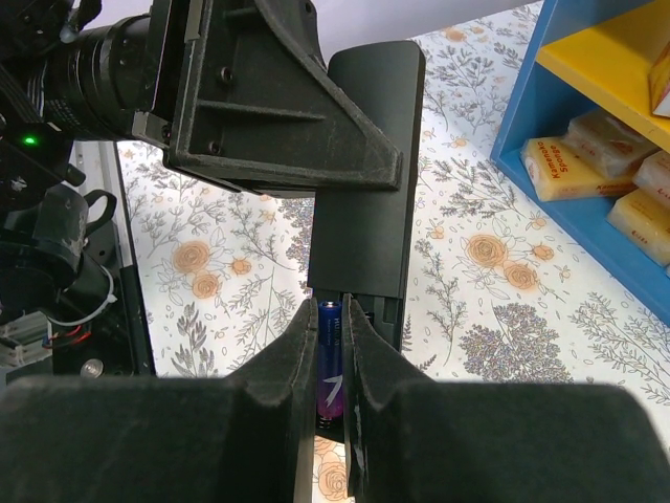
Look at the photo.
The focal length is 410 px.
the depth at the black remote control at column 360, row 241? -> Estimated at 149 millimetres.
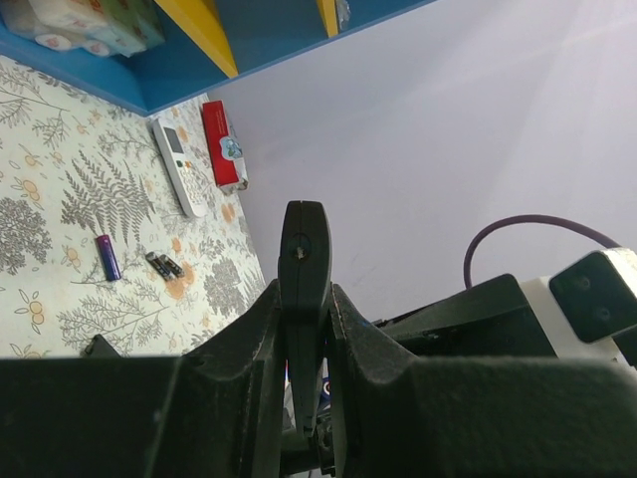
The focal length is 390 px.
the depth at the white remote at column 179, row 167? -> Estimated at 534 millimetres.
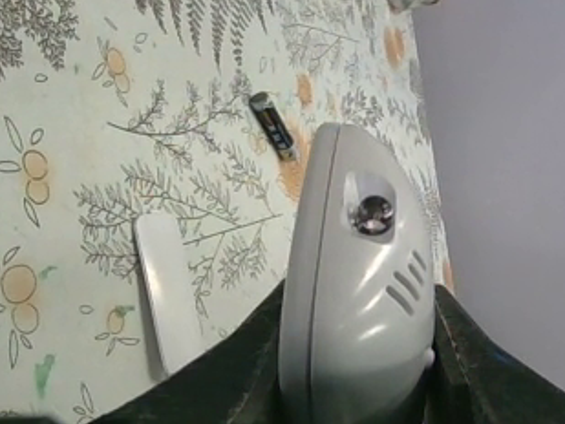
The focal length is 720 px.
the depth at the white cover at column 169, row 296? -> Estimated at 272 millimetres.
